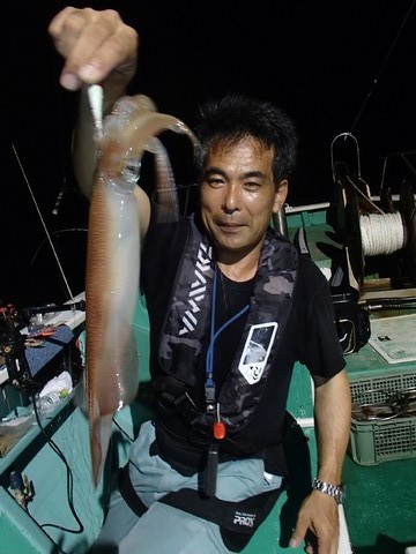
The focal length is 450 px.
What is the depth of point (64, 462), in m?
0.980
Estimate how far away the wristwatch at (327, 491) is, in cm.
96.5
